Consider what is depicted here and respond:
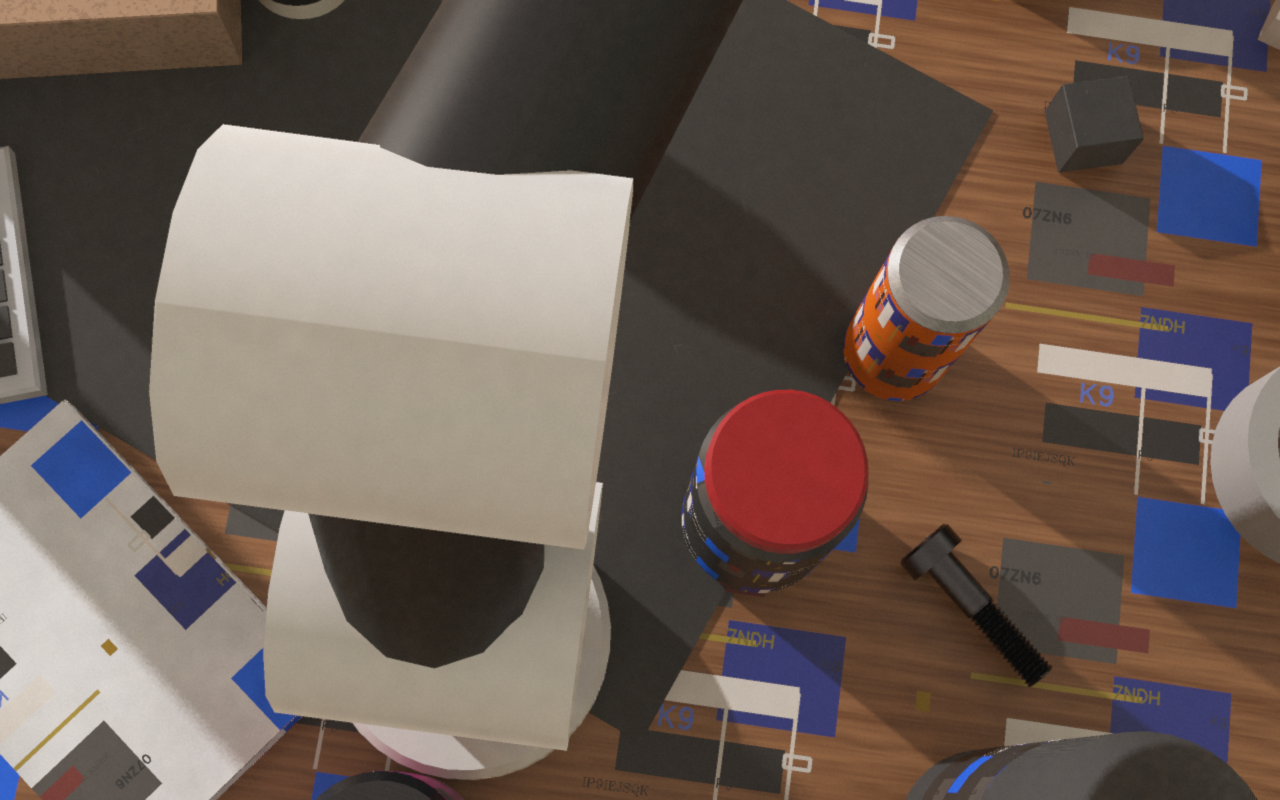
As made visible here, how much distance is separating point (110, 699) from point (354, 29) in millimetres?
363

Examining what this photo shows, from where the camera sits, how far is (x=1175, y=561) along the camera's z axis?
82.1 centimetres

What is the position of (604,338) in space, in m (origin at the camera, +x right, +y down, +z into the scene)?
(-0.009, -0.015, 0.399)

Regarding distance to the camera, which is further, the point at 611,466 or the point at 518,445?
the point at 611,466

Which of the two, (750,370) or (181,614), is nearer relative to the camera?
(181,614)

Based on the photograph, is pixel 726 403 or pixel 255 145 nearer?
pixel 255 145

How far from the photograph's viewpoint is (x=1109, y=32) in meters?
0.89

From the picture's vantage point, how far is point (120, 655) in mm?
775

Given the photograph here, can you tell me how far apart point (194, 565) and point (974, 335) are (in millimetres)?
379

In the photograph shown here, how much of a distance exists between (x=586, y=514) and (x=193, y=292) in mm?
110

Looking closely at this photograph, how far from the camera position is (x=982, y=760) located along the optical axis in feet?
2.29

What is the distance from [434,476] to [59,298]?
489 mm

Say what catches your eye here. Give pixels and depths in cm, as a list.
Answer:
- block (1093, 124): 83.7 cm
- jar (774, 490): 68.6 cm

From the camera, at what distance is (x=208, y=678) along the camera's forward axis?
77.4cm

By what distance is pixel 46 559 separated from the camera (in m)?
0.78

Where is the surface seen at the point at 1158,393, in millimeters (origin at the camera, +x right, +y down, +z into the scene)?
(264, -3, 841)

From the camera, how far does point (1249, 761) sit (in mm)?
800

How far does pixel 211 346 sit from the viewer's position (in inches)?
15.74
